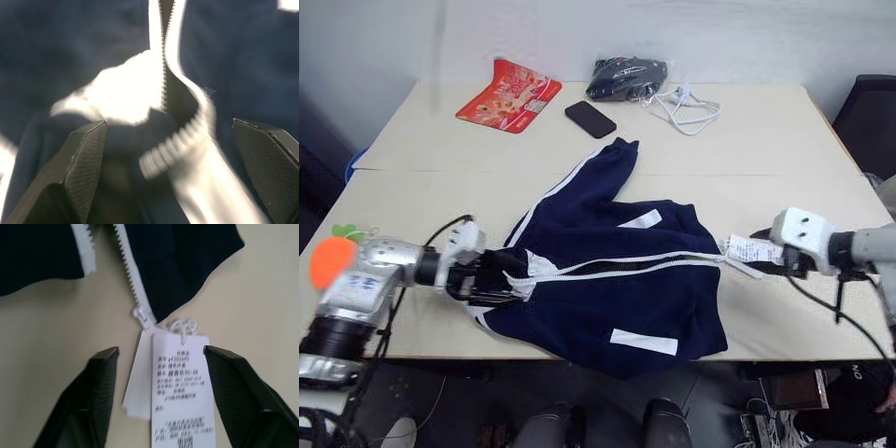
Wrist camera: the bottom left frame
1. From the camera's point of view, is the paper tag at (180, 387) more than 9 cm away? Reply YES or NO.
YES.
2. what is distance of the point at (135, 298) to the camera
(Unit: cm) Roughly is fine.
15 cm.
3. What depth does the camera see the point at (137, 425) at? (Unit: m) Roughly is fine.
0.13 m.
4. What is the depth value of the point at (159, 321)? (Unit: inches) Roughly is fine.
6 in.
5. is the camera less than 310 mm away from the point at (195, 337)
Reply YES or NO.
YES.
